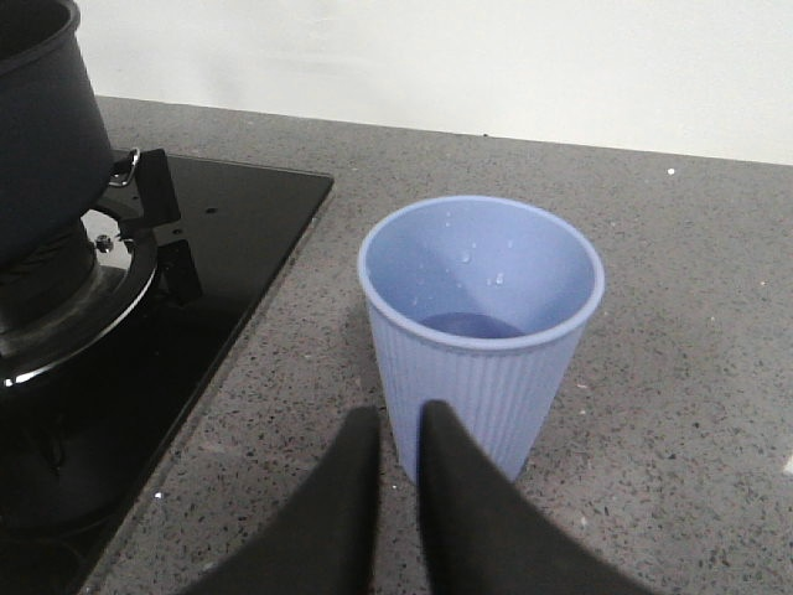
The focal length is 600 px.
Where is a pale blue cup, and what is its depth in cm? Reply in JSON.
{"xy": [483, 322], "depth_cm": 26.1}
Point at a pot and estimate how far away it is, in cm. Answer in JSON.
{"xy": [43, 112], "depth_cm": 26.7}
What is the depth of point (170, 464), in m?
0.27
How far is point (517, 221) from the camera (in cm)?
23.9
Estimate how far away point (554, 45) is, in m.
0.47
